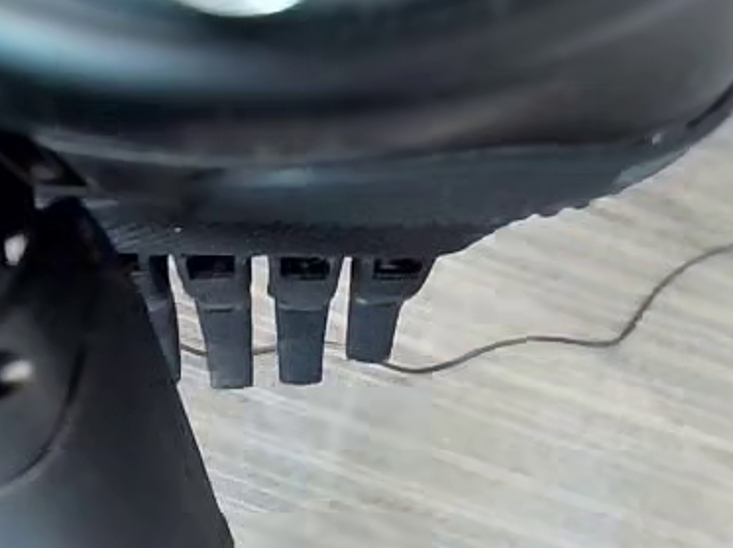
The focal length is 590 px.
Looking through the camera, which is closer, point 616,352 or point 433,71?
point 433,71

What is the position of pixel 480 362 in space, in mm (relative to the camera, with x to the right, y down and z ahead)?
(133, 107, 716)

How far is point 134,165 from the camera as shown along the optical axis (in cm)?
5.7

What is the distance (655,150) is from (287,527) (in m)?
0.675

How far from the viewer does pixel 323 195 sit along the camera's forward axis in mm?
69

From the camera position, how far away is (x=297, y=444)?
67.4cm

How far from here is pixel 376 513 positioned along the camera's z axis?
67.5cm

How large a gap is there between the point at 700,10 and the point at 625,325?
74.8 centimetres

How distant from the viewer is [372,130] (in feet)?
0.194

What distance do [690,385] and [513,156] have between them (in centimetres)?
79.1

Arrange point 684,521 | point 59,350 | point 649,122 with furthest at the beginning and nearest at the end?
point 684,521 > point 649,122 > point 59,350

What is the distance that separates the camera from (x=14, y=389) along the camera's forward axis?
0.043 m

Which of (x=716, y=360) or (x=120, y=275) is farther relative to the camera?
(x=716, y=360)

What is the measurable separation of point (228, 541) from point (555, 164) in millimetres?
65

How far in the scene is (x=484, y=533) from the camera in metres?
0.688

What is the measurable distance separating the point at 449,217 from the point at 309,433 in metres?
0.634

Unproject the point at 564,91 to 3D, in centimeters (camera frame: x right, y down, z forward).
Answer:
(1.9, -1.8, 6.1)

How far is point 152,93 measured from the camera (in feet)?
0.161

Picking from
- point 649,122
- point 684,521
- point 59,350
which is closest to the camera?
point 59,350

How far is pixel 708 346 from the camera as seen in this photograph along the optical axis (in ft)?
2.497

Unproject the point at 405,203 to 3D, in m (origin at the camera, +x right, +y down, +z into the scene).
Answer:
(0.004, -0.008, 0.073)

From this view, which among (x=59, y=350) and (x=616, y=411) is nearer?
(x=59, y=350)

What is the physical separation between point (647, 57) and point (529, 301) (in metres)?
0.695
